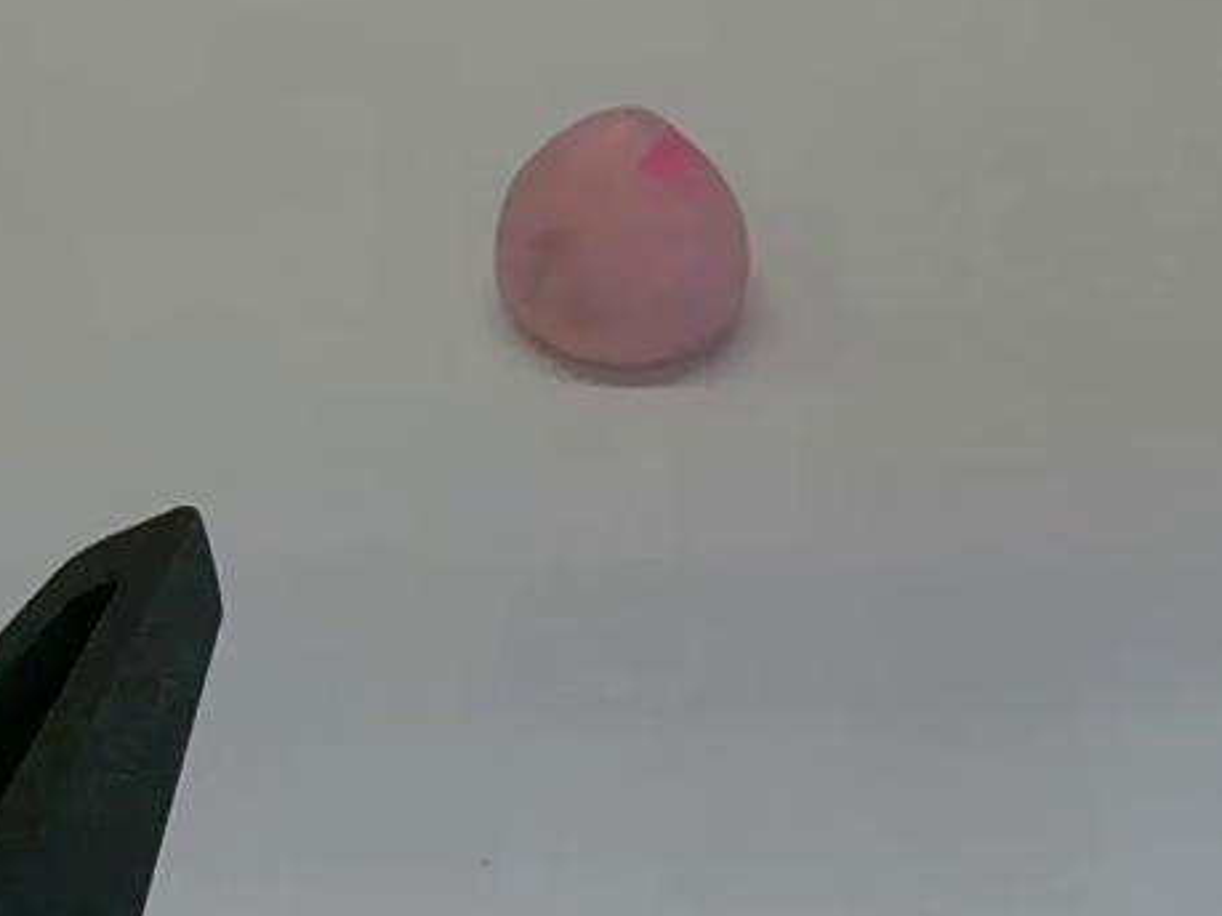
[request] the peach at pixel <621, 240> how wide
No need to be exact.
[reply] 6 cm wide.
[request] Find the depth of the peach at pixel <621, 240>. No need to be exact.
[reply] 39 cm or so.
